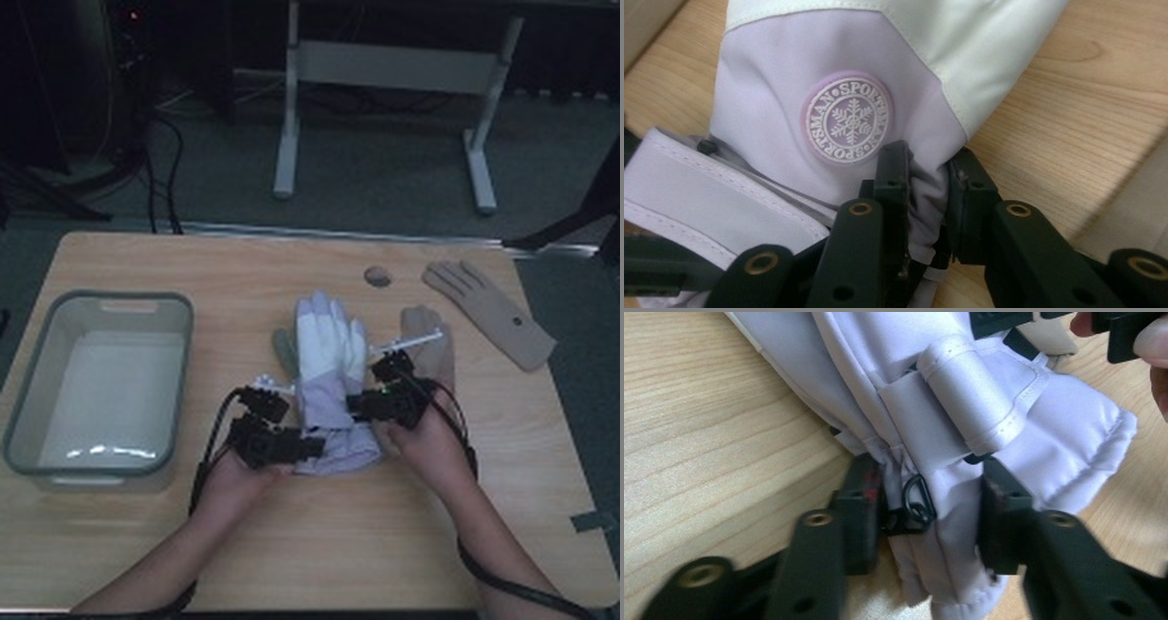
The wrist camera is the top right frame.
Operator: What's the camera's distance to the round snowflake badge at [846, 118] (centimetres)? Number only.
Robot: 8.6
Operator: Hey, how wide's the round snowflake badge at [846, 118] (centimetres)? Number only.
Robot: 2.7
